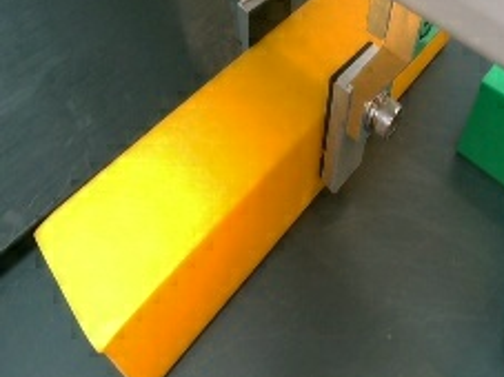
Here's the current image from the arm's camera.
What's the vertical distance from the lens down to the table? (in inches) 4.7 in
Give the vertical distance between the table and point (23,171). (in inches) 0.8 in
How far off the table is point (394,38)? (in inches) 2.3 in
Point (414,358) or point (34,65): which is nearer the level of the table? Point (414,358)
